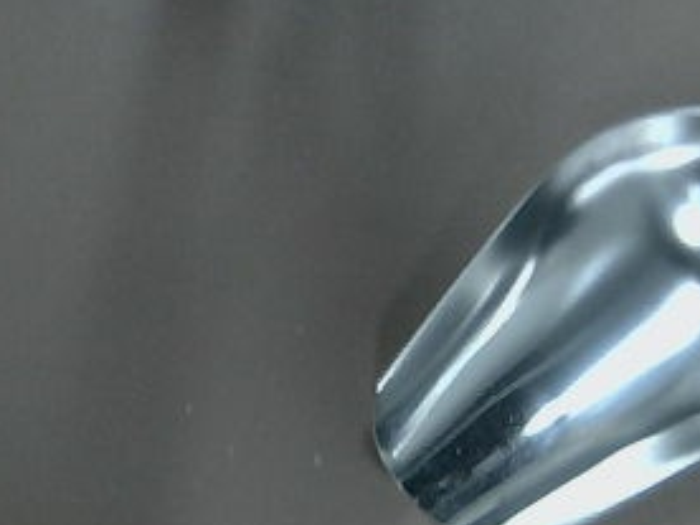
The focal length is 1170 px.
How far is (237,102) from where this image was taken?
0.39 meters

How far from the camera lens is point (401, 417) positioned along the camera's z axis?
359 mm

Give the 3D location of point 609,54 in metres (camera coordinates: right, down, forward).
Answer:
(0.083, -0.066, 0.402)

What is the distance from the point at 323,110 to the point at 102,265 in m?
0.09

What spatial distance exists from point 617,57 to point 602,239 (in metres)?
0.07

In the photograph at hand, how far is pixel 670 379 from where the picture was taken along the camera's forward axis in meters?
0.36

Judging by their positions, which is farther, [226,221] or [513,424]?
[226,221]

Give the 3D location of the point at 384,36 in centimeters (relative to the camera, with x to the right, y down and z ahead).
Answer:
(1.0, -7.3, 39.7)

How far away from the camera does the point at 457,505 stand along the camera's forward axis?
0.36 m

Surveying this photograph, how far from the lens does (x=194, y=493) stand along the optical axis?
14.27 inches

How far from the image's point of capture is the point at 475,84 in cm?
39.7

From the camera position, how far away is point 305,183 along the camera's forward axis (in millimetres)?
386

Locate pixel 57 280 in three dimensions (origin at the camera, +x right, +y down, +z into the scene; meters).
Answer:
(-0.094, 0.005, 0.372)

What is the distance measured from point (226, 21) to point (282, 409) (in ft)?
0.42

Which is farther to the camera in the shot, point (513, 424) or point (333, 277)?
point (333, 277)

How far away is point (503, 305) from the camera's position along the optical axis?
0.36m

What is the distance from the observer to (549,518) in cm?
35.2

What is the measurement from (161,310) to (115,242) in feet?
0.09

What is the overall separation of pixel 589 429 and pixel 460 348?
0.147 feet

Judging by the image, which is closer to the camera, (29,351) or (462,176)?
(29,351)

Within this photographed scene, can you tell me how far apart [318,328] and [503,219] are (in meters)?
0.07
